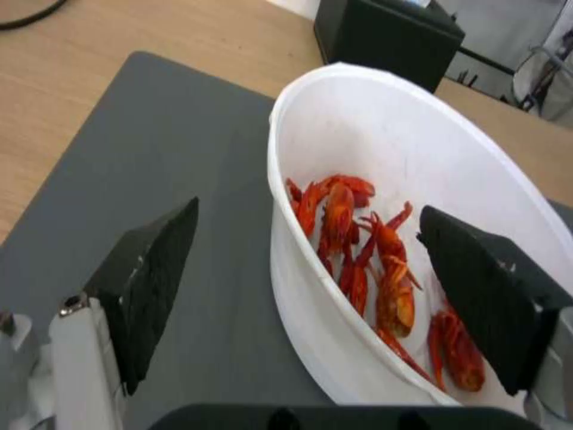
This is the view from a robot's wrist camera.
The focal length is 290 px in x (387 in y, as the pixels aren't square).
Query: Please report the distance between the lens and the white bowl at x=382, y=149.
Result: 0.29 m
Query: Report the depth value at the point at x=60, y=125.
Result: 0.26 m
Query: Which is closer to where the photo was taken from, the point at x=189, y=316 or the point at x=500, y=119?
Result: the point at x=189, y=316
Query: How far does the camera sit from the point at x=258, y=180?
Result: 0.29 m
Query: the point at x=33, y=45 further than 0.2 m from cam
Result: yes
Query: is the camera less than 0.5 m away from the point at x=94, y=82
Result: yes
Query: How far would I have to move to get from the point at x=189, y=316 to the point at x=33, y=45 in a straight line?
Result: 0.29 m
